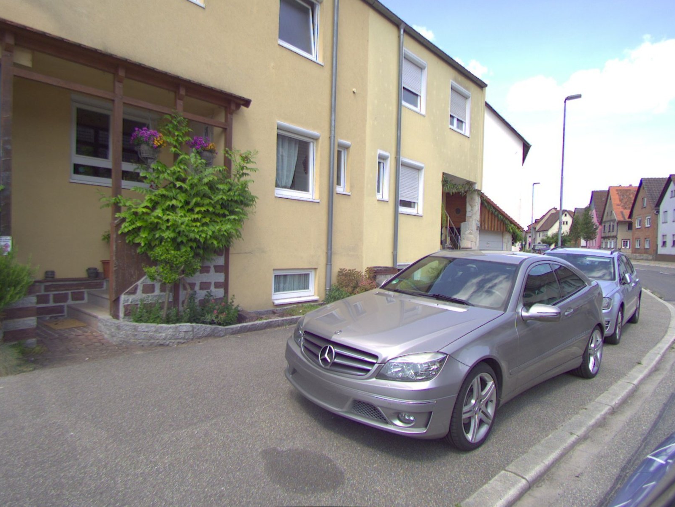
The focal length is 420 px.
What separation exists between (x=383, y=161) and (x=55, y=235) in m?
7.20

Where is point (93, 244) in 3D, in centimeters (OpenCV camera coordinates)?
(-397, -14, 669)

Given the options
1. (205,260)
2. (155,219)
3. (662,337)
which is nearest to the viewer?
(155,219)

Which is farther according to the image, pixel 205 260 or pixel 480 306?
pixel 205 260

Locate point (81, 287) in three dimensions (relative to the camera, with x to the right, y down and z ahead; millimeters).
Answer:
(-4009, 511, 6430)

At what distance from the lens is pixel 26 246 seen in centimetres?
601

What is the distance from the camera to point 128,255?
5570 mm

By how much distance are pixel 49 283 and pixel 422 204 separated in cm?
903

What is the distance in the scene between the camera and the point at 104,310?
224 inches

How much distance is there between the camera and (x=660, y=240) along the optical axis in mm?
53238

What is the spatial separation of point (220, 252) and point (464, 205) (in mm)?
11182

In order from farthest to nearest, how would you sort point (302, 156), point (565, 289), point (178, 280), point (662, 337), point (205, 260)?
point (302, 156), point (662, 337), point (205, 260), point (178, 280), point (565, 289)

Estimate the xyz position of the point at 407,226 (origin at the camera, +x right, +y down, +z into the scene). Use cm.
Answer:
(189, -71, 1134)

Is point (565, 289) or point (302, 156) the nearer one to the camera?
point (565, 289)

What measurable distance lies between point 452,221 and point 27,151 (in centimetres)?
1330

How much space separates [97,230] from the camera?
666cm

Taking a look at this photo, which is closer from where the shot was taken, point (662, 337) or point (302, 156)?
point (662, 337)

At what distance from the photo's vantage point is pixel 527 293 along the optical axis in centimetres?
397

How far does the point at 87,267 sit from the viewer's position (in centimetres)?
660

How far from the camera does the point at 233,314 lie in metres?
6.36

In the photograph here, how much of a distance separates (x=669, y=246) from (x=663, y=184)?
9.64 metres

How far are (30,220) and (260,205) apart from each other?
3482 mm

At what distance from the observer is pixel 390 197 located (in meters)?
10.6
